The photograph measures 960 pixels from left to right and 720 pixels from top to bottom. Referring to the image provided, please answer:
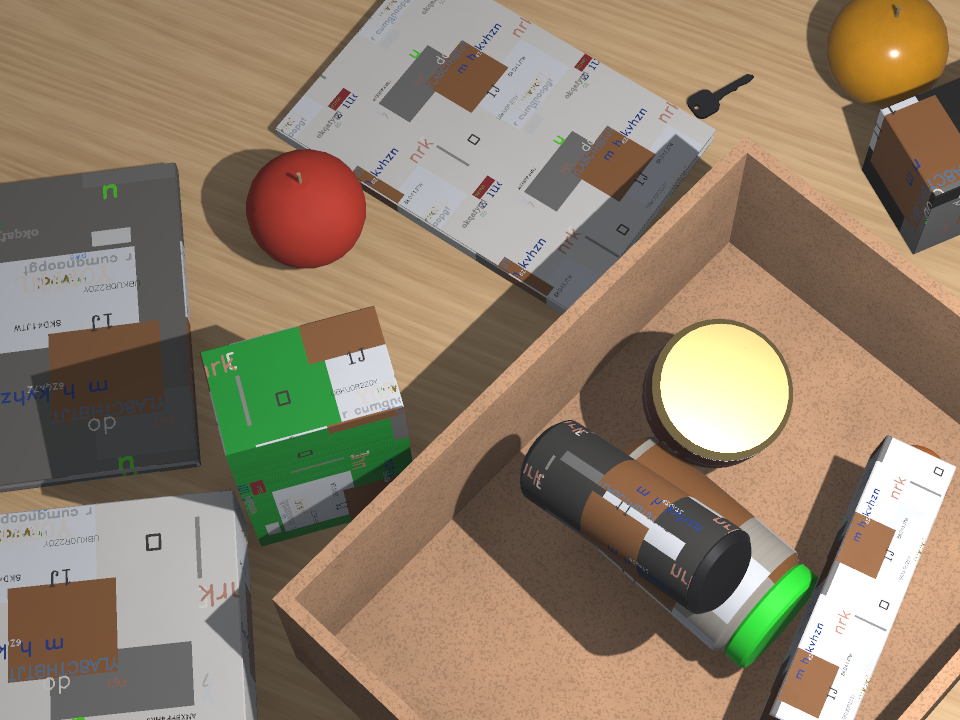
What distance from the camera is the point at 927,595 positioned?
3.889 ft

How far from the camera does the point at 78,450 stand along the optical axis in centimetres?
122.7

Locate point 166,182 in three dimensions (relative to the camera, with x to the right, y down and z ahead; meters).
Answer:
(-0.209, -0.119, 1.304)

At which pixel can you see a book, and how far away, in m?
(500, 140), 1.312 m

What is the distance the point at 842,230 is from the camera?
1.161 meters

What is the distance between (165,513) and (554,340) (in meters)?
0.253

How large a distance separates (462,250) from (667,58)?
0.205m

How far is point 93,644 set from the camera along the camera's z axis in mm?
1126

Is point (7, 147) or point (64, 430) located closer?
point (64, 430)

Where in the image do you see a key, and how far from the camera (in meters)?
(713, 99), 1.331 meters

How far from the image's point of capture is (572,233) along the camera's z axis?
1.283 m

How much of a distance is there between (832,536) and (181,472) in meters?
0.408

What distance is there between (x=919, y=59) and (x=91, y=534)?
607 mm

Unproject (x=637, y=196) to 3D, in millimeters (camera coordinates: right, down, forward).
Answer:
(104, -108, 1293)

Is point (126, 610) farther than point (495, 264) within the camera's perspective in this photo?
No

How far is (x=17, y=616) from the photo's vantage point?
1.134 m

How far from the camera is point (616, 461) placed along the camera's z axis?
109.4 centimetres

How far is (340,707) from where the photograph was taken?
1.169 metres

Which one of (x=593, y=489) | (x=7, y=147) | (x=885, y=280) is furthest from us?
(x=7, y=147)
